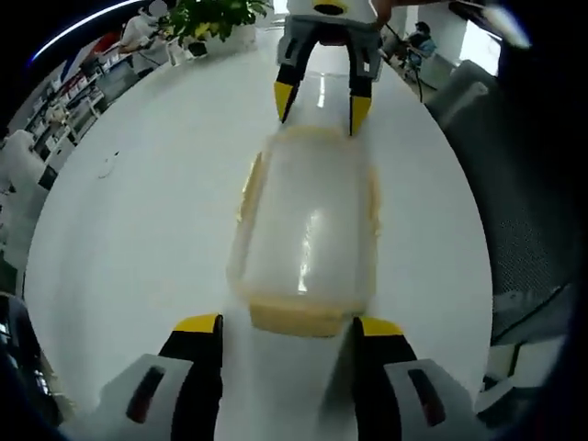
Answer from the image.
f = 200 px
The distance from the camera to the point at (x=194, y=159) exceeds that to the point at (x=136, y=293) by 2.6 inches.
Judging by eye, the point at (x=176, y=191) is 7.3 inches from the camera.
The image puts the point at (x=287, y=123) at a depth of 8.8 inches.
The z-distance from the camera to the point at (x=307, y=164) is 7.4 inches.
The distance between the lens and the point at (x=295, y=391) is 4.1 inches.
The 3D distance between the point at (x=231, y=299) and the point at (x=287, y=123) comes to 8.2 inches.
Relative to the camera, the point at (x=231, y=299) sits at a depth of 5.4 inches.
